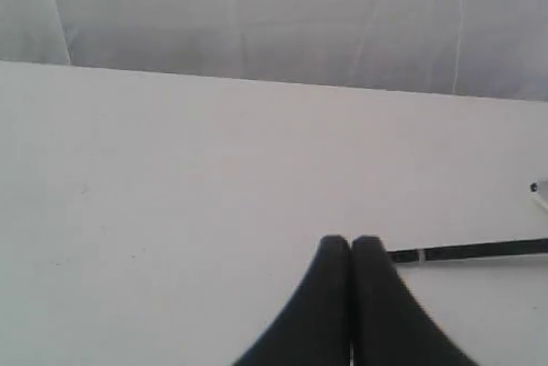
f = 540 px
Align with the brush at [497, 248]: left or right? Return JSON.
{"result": "right"}
